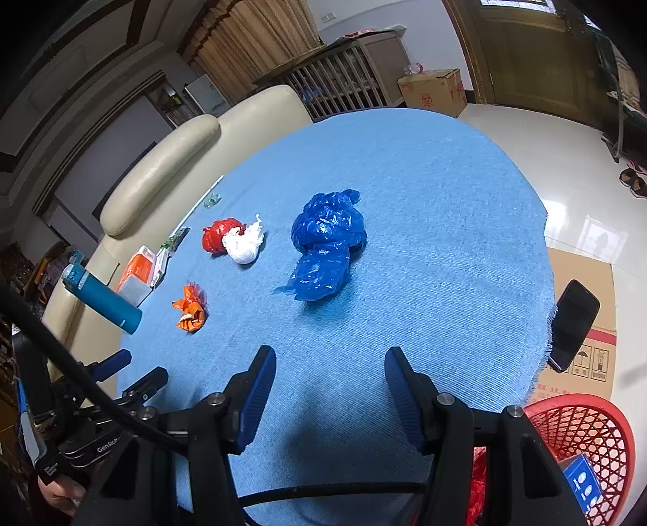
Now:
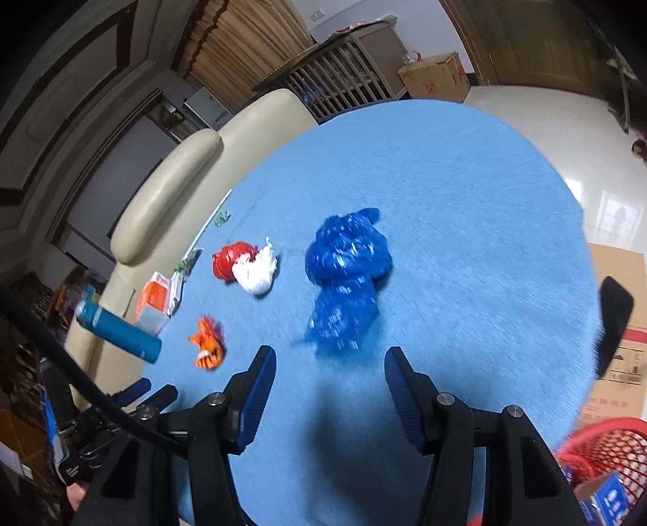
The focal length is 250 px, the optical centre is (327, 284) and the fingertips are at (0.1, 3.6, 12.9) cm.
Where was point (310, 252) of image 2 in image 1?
[297, 221]
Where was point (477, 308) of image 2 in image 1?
[438, 278]
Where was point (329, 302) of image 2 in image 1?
[310, 260]
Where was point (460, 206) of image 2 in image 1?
[431, 199]
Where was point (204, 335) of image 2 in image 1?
[189, 300]
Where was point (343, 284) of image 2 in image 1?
[323, 247]
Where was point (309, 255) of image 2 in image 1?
[296, 224]
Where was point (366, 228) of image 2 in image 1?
[347, 205]
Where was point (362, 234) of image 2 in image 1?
[343, 209]
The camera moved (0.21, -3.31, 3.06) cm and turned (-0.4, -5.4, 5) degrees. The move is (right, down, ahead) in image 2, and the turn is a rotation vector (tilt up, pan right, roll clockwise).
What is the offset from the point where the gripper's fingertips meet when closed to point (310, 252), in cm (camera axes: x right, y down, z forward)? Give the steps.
In image 1: (297, 221)
Lens distortion: small
With the camera's turn undone = (297, 221) rotated by (0.4, 5.4, -5) degrees = (315, 221)
Disparity in y = 221 - 252 = -31 px
Pixels from centre = 221 - 284 = -63 px
Depth = (focal length * move down - pixels from centre * move ahead) / disparity = (250 * (-3.31) - (-63) * 3.06) / (-31) = (-827.5 - (-192.78)) / (-31) = -634.72 / (-31) = 20.5 cm
Right of the camera = (x - centre x) * depth / focal length = (310 - 327) * 20.5 / 250 = -1.4 cm
Down from the camera = (y - centre y) * depth / focal length = (252 - 284) * 20.5 / 250 = -2.6 cm
From the fingertips = (right, down, depth) - fingertips = (-1.4, -2.6, 20.5) - (0.1, 3.6, 12.9) = (-1.5, -6.2, 7.6) cm
Between the fingers? no
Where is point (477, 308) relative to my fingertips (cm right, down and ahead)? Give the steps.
In image 1: (438, 278)
Lens distortion: too large to triangulate
Estimated depth ≈ 15.7 cm
Right of the camera ≈ 10.9 cm
Down from the camera ≈ 1.7 cm
From the fingertips = (right, down, depth) - fingertips = (10.9, 1.7, 15.7) - (0.1, 3.6, 12.9) = (10.8, -1.9, 2.8) cm
Between the fingers? no
